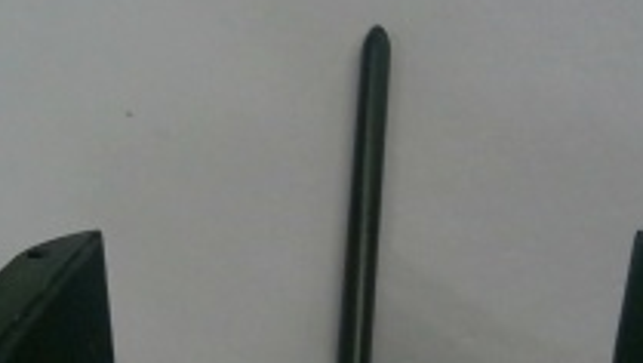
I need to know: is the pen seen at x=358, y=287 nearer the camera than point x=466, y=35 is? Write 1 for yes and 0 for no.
1
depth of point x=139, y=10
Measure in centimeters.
about 18.2 centimeters
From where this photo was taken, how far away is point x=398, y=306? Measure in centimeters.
about 15.2 centimeters
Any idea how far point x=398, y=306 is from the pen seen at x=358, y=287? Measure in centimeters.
about 1.0 centimeters
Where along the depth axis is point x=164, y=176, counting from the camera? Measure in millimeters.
about 165 millimeters
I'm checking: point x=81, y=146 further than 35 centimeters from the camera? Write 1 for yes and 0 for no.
0
